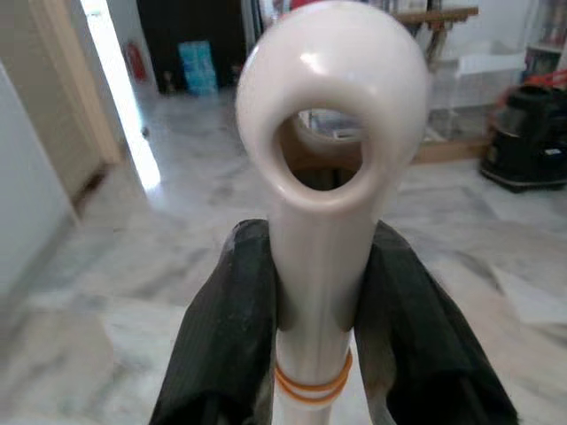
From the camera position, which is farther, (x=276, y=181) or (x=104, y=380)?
(x=104, y=380)

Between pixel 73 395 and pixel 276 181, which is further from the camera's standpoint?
pixel 73 395

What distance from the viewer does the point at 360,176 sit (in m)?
0.060

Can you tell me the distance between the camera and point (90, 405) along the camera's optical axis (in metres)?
0.871

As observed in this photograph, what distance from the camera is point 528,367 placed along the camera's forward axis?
877 mm

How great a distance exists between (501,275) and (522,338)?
234mm

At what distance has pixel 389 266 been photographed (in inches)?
2.83

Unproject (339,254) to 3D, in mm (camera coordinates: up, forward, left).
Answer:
(-8, 68, -10)

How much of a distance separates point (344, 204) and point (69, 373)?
1137 millimetres

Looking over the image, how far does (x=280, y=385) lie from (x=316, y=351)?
0.068 ft

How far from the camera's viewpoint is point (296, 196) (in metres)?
0.061

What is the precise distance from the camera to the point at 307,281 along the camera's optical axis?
0.074 metres

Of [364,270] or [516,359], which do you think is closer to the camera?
[364,270]

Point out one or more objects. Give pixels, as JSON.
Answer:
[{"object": "broom handle", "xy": [322, 186]}]

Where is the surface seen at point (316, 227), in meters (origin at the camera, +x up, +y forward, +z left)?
(-0.003, 0.064, -0.005)

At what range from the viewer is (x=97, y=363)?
0.963 meters

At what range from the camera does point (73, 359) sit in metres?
0.976
